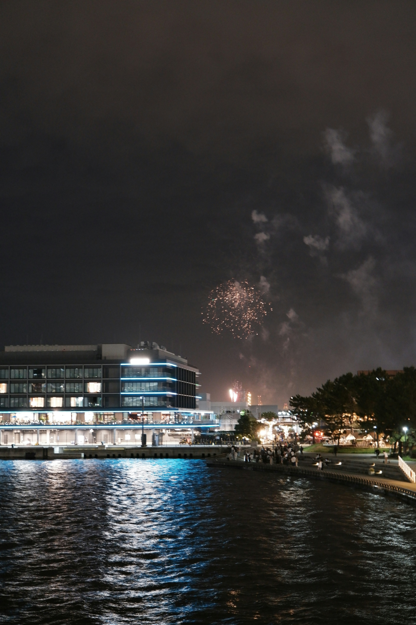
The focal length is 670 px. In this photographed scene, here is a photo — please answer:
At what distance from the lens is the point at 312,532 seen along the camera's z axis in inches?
1626

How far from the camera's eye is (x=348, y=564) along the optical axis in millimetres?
32688

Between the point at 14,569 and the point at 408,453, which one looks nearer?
the point at 14,569

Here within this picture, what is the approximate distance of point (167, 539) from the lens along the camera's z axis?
40.7m

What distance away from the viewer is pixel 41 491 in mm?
68062

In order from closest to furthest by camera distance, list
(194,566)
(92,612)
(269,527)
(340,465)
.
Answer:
(92,612) < (194,566) < (269,527) < (340,465)

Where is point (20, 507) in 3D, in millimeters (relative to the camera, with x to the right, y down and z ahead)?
(-15816, 16438, 56219)

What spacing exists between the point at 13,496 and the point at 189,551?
33.0 m

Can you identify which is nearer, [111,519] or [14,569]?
[14,569]

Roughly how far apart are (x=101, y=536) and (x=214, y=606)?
1749 cm

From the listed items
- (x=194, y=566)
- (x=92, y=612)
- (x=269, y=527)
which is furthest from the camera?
(x=269, y=527)

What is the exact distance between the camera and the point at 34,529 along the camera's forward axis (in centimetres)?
4562

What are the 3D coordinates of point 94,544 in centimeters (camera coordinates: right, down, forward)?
(-681, 1386, 3997)

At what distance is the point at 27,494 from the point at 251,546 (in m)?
34.6

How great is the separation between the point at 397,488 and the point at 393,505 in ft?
9.01

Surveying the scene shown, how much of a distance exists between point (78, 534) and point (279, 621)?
22062mm

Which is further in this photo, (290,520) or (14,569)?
(290,520)

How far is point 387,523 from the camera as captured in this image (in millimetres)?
42344

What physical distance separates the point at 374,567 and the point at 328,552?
3779mm

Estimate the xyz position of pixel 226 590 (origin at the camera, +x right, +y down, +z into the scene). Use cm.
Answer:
(80, 1194, 2870)

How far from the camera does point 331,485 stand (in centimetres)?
6625

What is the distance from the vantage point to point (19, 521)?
4928cm

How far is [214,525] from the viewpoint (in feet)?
150
